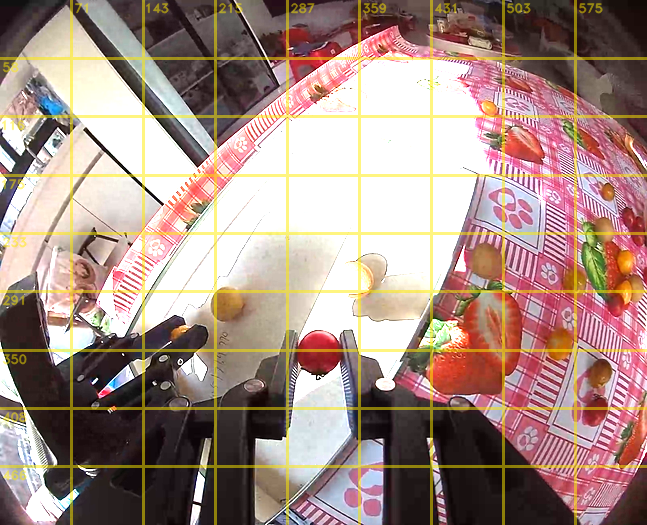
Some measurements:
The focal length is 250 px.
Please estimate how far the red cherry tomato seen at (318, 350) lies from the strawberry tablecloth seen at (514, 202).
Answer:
Roughly 20.8 centimeters
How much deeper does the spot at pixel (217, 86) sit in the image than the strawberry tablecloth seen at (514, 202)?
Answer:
Roughly 111.8 centimeters
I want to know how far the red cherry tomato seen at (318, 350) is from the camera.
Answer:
Roughly 10.7 centimeters
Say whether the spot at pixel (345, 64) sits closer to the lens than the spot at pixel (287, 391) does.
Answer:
No
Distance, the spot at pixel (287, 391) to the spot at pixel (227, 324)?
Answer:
Roughly 13.1 centimeters
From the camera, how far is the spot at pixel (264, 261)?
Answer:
Roughly 20.9 centimeters
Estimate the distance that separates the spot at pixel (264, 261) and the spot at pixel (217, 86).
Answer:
Roughly 183.5 centimeters
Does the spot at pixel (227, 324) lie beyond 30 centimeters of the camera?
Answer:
No
